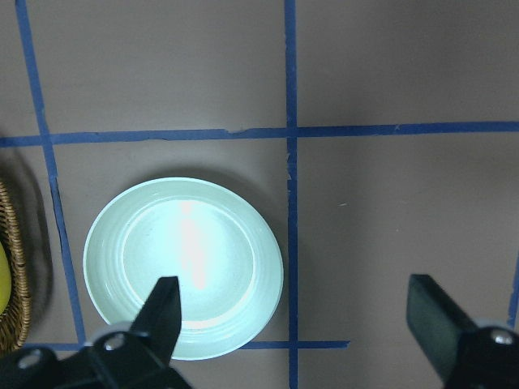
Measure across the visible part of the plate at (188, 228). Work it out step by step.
Actual span ≈ 19.6 cm
Edges: (96, 218), (272, 312)
Span in the image = √((272 − 96)² + (312 − 218)²) = 200 px
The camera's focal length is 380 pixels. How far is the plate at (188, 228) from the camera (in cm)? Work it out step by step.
Distance = focal length × actual span ÷ span in the image = 380 × 19.6 ÷ 200 = 37.2 cm
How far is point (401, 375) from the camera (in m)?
0.434
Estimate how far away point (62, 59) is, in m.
0.348
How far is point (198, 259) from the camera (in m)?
0.392
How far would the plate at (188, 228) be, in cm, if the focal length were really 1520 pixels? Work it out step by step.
Distance = focal length × actual span ÷ span in the image = 1520 × 19.6 ÷ 200 = 149.0 cm
